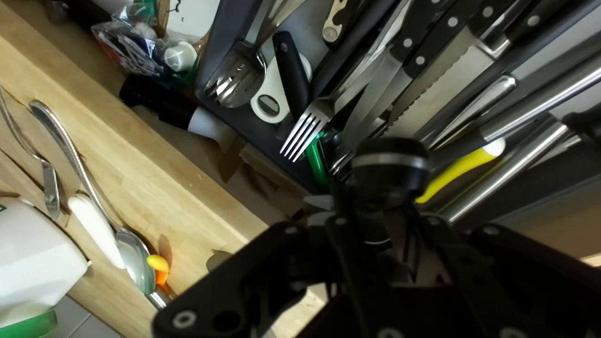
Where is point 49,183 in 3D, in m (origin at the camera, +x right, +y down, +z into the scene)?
(-0.263, 0.014, 0.358)

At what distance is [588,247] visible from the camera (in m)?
0.27

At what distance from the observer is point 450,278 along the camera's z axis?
0.298ft

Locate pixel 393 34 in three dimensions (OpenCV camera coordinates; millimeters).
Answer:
(79, -118, 300)

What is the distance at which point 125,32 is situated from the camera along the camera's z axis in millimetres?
383

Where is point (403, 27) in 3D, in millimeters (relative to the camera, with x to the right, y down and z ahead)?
(85, -120, 292)

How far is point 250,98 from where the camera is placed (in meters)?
0.40

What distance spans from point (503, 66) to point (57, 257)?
0.54 meters

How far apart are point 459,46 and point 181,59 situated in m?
0.29

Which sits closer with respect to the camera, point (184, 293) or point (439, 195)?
point (184, 293)

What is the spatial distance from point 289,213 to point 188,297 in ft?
1.27

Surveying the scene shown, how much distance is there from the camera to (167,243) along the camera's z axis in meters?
0.34

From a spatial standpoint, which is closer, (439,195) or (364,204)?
(364,204)

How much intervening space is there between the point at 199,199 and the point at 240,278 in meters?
0.18

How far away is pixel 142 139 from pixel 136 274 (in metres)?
0.19

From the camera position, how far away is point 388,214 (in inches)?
6.29

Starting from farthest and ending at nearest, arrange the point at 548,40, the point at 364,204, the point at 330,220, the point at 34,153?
the point at 34,153, the point at 548,40, the point at 364,204, the point at 330,220

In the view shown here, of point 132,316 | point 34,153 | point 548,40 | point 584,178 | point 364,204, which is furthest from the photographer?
point 132,316

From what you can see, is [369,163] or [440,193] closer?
[369,163]

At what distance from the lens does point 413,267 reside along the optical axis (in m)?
0.13

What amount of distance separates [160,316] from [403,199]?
9.9cm

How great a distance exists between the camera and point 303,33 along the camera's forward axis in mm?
344

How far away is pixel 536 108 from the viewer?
0.27 metres
